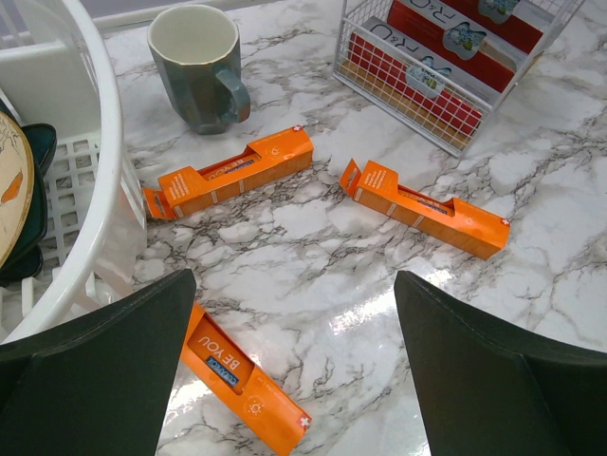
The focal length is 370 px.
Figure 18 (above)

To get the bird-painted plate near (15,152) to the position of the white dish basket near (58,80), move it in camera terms 0.7 cm right, 7.8 cm up and 4.3 cm forward.
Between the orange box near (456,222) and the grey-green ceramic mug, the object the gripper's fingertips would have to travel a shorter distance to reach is the orange box.
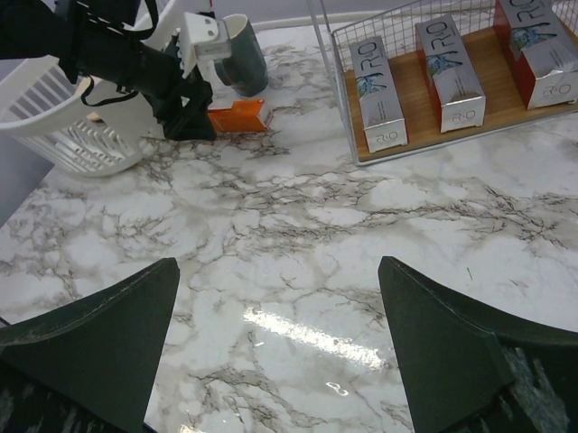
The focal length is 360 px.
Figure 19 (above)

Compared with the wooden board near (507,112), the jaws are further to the left in the image.
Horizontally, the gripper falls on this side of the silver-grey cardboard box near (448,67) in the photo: left
